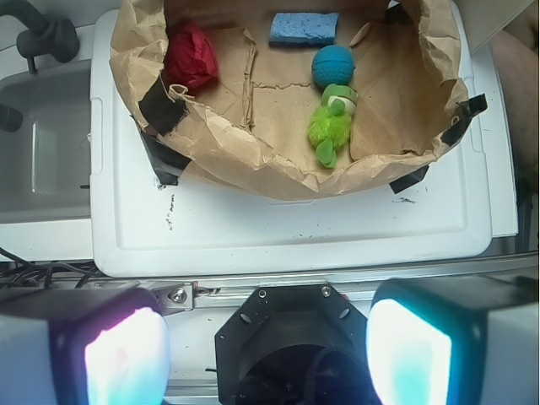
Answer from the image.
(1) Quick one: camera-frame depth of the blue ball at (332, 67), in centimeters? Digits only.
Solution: 24.9
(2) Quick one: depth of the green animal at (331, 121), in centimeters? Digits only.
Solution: 24.9
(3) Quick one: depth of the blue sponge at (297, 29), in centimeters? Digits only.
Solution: 26.6
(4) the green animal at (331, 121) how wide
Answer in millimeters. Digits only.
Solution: 36
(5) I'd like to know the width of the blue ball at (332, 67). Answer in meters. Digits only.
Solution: 0.040
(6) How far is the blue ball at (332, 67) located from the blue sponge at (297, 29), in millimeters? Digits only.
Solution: 58
